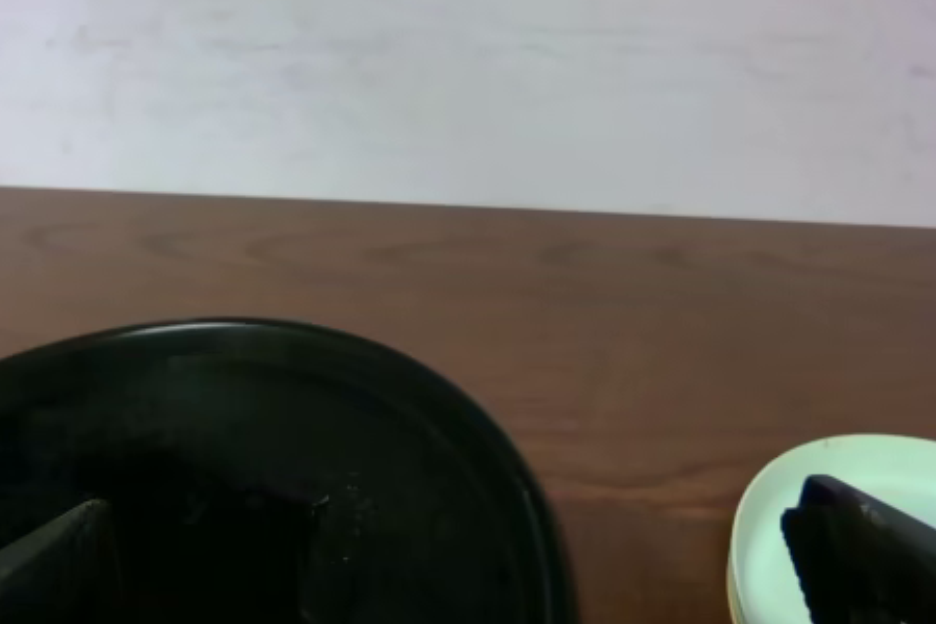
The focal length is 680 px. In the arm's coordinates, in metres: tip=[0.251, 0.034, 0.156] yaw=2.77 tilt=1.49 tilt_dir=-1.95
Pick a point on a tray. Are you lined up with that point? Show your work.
Tray: at (477, 435)
Spot straight below the gripper: below the image
Gap right in the image ~ 0.017 m
Gap up in the image ~ 0.203 m
Image right, in the arm's axes = (cos(yaw), sin(yaw)) = (cos(2.77), sin(2.77)) = (-0.932, 0.363)
Image up, in the arm's axes = (-sin(yaw), cos(yaw)) = (-0.363, -0.932)
Move = gap right * image right + gap up * image up = 0.017 * (-0.932, 0.363) + 0.203 * (-0.363, -0.932) = (-0.090, -0.183) m
Target = tip + move = (0.251, 0.034) + (-0.090, -0.183) = (0.161, -0.149) m
Length of the move = sqrt((-0.090)**2 + (-0.183)**2) = 0.204 m
Lined up (within 0.02 m)? 0.204 >= 0.02, so no
